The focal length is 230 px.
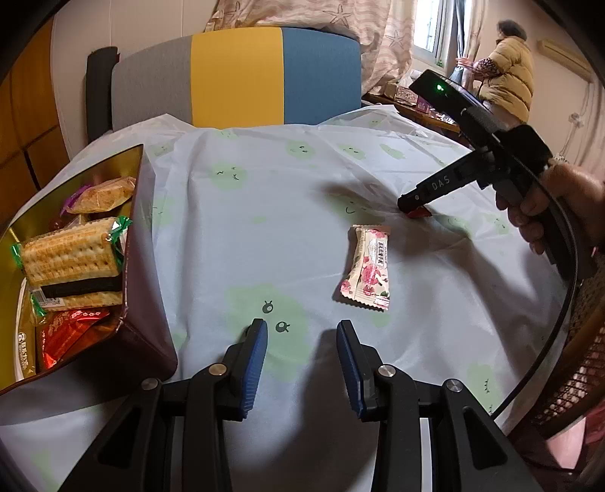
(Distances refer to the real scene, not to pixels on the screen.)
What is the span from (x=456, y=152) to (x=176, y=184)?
2.162 feet

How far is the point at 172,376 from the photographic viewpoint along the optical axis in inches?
4.20

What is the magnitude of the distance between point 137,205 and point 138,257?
4.8 cm

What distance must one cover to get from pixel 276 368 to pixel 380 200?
208 millimetres

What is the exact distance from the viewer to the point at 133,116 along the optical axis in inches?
24.39

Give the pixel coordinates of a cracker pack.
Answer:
[70,261]

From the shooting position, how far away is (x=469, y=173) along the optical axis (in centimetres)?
12.4

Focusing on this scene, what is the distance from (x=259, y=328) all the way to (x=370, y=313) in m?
0.072

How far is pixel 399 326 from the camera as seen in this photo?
136mm

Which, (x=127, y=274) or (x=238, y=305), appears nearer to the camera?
(x=127, y=274)

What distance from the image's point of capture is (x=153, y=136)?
40.3cm

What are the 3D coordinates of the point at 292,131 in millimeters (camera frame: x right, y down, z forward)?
(-14, -250, 386)

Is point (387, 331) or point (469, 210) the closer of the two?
point (387, 331)

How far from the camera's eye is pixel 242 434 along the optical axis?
0.293ft

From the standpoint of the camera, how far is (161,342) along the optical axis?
99 millimetres

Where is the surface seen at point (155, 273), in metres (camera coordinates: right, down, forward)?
(-0.105, 0.007, 0.145)

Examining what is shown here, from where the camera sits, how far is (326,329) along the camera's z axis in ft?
0.436

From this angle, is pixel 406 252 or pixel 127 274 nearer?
pixel 127 274
